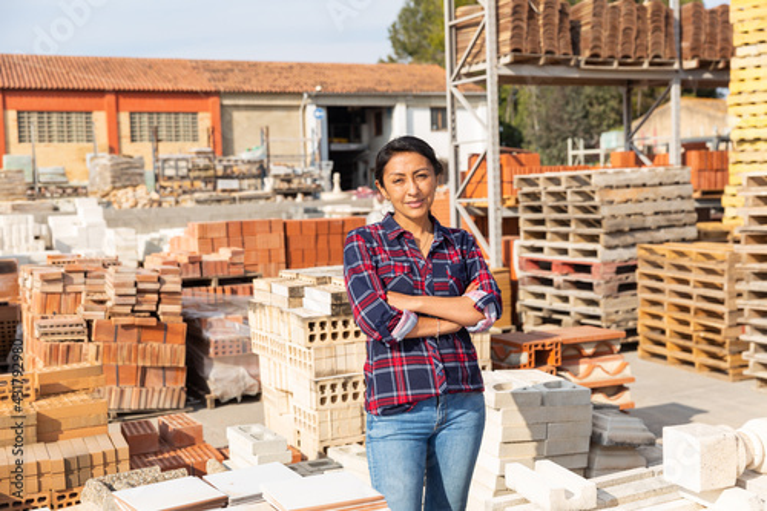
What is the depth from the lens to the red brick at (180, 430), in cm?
684.0
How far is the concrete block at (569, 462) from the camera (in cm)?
560.5
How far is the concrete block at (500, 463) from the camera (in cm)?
537.7
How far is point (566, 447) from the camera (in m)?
5.555
